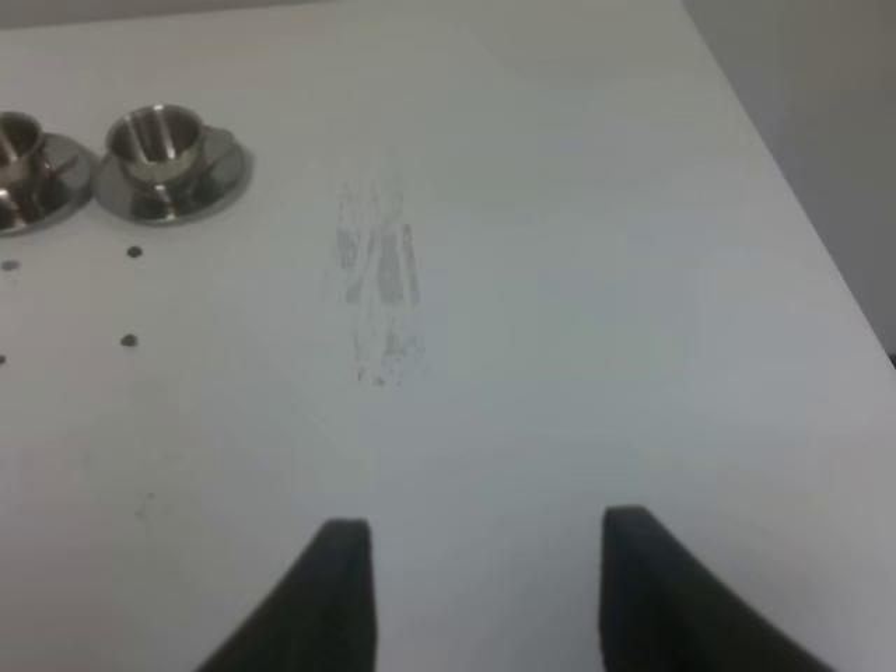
The shiny cup seen at <157, 140> — how wide is it in reality in metres? Tell me briefly. -> Something like 0.058 m.
